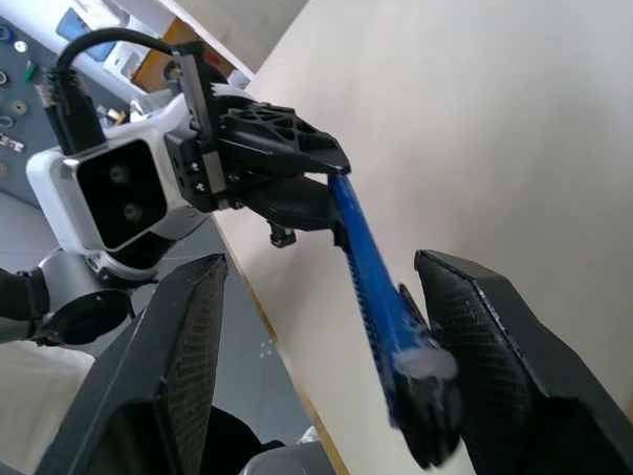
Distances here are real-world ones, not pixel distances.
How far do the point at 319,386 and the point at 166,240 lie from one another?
162mm

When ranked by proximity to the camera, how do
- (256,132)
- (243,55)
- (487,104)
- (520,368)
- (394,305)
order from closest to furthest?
(520,368), (394,305), (256,132), (487,104), (243,55)

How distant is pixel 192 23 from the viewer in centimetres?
93.6

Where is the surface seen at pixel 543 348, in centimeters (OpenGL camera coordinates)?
(3.4, -1.7, -6.3)

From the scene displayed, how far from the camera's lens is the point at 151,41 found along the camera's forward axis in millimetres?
196

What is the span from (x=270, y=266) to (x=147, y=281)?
105 millimetres

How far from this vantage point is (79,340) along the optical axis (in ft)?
1.104

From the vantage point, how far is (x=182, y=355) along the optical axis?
2.51 inches

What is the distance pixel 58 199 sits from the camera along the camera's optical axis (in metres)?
0.163

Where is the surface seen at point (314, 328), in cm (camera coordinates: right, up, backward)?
(-0.1, -5.9, -27.1)

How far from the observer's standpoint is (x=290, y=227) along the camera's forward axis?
6.91 inches

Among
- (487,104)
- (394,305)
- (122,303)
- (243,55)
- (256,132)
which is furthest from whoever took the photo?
(243,55)

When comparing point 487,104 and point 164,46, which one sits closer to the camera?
point 164,46

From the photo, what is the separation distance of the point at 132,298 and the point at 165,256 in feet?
0.150

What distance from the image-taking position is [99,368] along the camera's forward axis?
60 mm

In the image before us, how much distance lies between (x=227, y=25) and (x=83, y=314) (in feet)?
2.681

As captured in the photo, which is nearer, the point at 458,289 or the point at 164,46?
the point at 458,289

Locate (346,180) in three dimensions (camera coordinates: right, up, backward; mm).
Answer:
(10, 20, -148)

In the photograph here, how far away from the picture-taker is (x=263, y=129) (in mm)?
162

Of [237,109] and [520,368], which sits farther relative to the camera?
[237,109]

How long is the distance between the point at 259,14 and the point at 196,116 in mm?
895

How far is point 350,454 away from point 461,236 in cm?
12.5

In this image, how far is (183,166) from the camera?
0.624 feet
